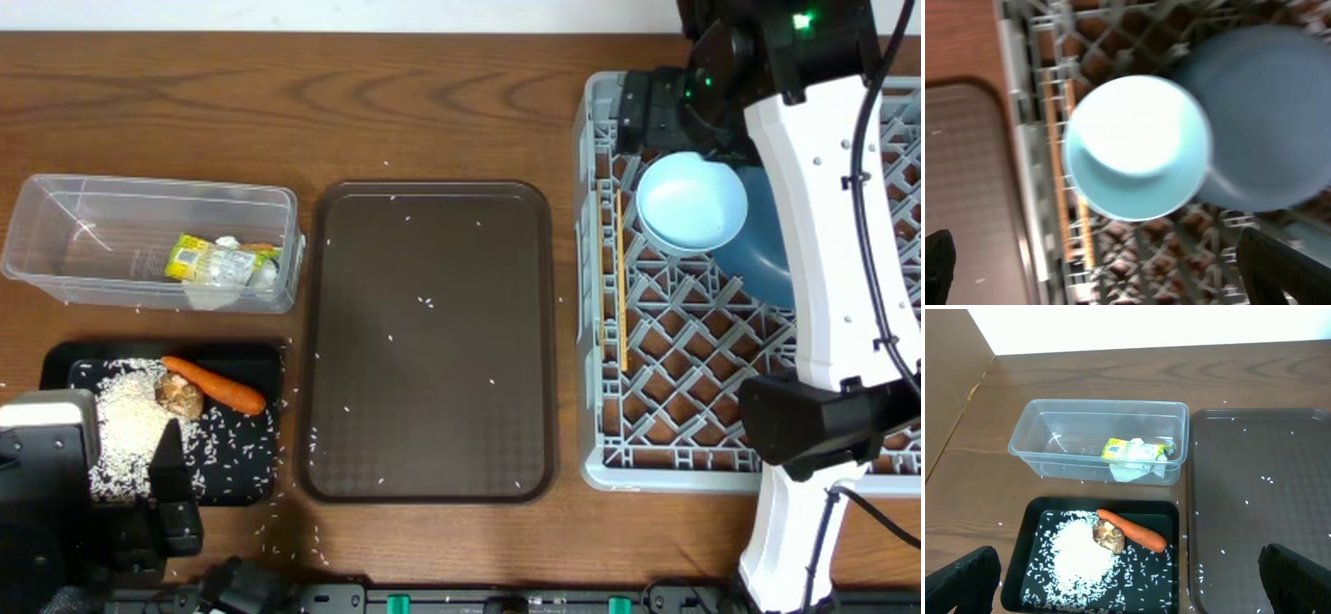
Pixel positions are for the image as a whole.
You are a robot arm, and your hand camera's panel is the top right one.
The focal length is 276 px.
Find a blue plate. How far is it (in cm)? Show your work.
Pixel: (1286, 119)
Edge pixels: (1254, 26), (1291, 205)
Apparent size = √((1291 − 1254)² + (205 − 26)²) = 183 px
Actual size ≈ 17.7 cm
Depth = focal length × actual size / apparent size = 276 × 17.7 / 183 = 26.7 cm
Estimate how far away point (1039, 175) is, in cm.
30.4
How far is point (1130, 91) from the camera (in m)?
0.234
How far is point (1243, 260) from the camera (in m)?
0.092
